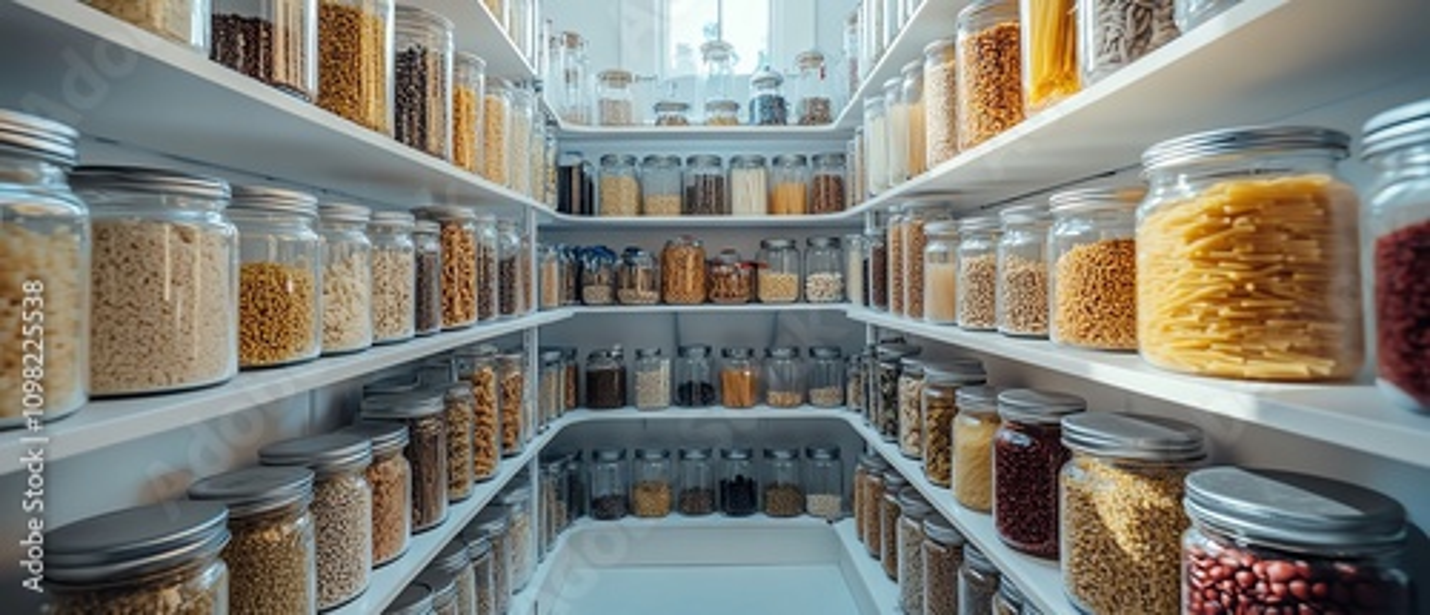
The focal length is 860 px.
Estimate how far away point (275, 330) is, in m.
0.631
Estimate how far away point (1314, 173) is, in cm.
51.0
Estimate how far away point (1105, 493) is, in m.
0.649
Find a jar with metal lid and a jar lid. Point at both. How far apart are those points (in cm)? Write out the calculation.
Jar with metal lid: pixel (1259, 241), depth ≈ 49.3 cm
Jar lid: pixel (1294, 510), depth ≈ 49.5 cm
Difference in the image plane ≈ 15.6 cm
Depth difference = 49.5 - 49.3 = 0.2 cm
Total distance = √(difference in the image plane² + depth difference²) = √(15.6² + 0.2²) = 15.6 cm
